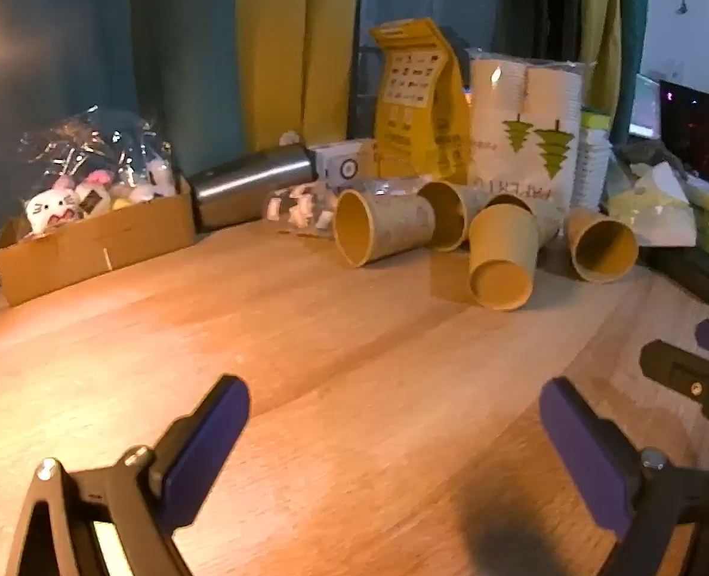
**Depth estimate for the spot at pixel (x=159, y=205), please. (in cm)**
around 35.3 cm

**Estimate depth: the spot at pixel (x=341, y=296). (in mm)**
around 312 mm

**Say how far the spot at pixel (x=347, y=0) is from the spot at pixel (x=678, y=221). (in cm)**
around 51.9 cm

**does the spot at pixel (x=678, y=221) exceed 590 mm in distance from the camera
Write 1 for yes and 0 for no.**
0

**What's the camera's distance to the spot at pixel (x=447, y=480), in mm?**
around 164 mm

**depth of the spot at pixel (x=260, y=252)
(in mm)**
around 383 mm

